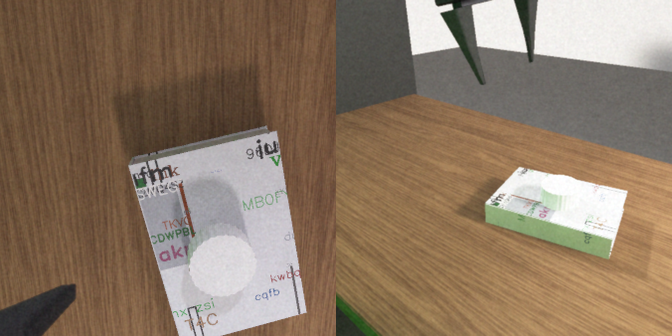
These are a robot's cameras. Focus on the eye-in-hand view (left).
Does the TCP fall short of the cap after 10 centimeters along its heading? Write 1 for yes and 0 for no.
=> 1
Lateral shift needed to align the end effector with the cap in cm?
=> right: 0.8
